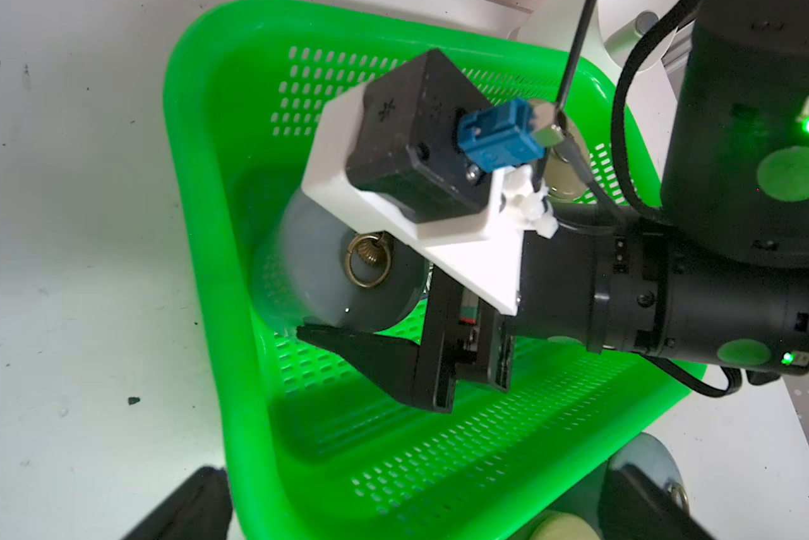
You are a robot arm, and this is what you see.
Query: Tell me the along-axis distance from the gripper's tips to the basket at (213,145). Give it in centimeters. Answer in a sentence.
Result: Depth-wise, along the approach, the basket at (213,145) lies in front of the fingers by 11.6 centimeters.
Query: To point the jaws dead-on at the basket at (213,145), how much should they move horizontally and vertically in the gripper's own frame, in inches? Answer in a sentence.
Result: To line the gripper up with the basket at (213,145) in its own frame, it should move 3.4 inches to the left and 1.6 inches up.
